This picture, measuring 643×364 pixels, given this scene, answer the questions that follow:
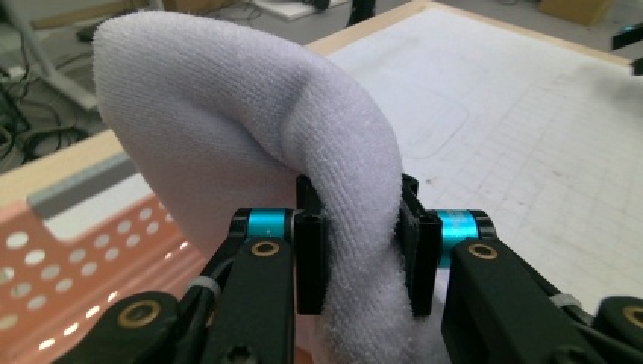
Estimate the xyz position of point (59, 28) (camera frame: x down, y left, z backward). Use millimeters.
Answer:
(-901, 1531, -1910)

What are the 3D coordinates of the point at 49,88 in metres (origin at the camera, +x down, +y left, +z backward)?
(-0.425, 1.239, -1.484)

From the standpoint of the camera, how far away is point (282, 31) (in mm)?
2127

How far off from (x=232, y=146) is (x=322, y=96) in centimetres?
3.2

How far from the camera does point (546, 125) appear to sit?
41.1 centimetres

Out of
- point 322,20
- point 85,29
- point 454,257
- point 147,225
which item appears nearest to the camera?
point 454,257

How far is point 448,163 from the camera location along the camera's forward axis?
34.8 centimetres

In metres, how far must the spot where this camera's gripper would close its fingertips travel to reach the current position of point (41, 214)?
0.18

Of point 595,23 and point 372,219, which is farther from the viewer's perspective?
point 595,23

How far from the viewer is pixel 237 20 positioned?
2.18 m

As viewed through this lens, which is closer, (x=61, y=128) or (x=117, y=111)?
(x=117, y=111)

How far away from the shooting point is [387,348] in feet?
0.25

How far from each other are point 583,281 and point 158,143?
317 mm

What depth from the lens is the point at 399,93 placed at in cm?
44.1

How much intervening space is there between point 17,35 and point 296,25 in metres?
1.56

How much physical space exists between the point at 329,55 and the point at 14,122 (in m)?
1.36

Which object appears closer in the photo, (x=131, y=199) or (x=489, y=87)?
(x=131, y=199)

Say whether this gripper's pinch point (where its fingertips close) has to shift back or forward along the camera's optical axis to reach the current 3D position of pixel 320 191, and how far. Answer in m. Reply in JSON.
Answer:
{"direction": "back", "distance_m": 0.031}

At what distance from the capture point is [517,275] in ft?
0.21

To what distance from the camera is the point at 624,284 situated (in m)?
0.26

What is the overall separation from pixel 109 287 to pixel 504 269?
0.822 feet

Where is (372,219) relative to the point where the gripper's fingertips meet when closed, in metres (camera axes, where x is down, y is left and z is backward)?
(0.002, -0.003, 0.034)

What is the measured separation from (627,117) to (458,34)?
29.4cm

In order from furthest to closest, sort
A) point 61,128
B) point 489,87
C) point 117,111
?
point 61,128
point 489,87
point 117,111

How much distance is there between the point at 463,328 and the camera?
7.1cm

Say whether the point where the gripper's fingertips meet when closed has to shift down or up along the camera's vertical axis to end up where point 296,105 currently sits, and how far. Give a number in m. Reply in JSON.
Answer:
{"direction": "up", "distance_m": 0.027}

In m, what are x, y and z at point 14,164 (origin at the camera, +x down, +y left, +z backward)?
(-0.062, 1.080, -1.148)
